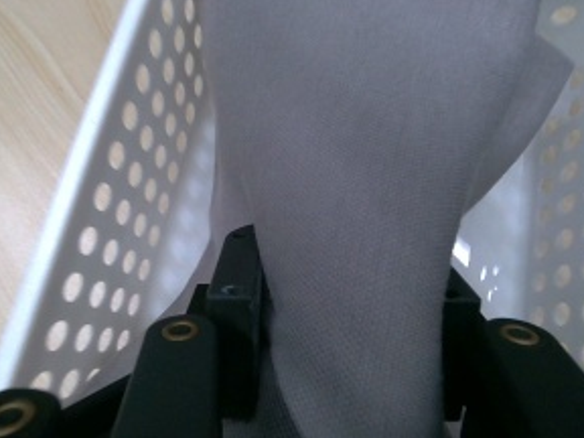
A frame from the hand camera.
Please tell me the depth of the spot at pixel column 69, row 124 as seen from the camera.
The spot at pixel column 69, row 124 sits about 20.5cm away.

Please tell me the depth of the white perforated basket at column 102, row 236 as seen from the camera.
The white perforated basket at column 102, row 236 sits about 13.7cm away.

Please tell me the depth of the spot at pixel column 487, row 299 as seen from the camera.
The spot at pixel column 487, row 299 sits about 19.0cm away.

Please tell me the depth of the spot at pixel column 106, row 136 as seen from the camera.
The spot at pixel column 106, row 136 sits about 12.9cm away.

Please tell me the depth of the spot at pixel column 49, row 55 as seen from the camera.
The spot at pixel column 49, row 55 sits about 21.4cm away.

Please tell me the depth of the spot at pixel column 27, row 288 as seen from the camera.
The spot at pixel column 27, row 288 sits about 11.1cm away.

